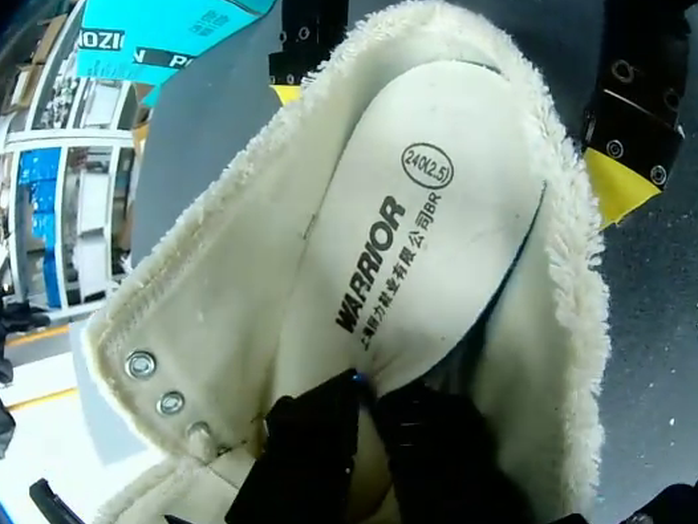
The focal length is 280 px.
### Find the depth of the spot at 349,246. (in millimetres)
Roughly 89mm.

### Let me know the depth of the white insole near 414,242. (in millimetres)
Roughly 79mm.

### Is it the case that the spot at 386,93 is closer to the camera than the spot at 222,96?
Yes.

### So how far away from us is the spot at 244,56 in this picture? (in millimetres)
Roughly 162mm.

### How far away does the spot at 365,309 sit from the point where this was shot? (in millimetres)
Roughly 89mm.

### depth of the spot at 510,226
(in millimetres)
Roughly 63mm.

### Estimate how far the spot at 222,96 lies from the white insole near 414,242 in the physical scene. (in millimetres)
Roughly 201mm.

### Camera distance of the spot at 193,64? (in millimetres)
Roughly 219mm.

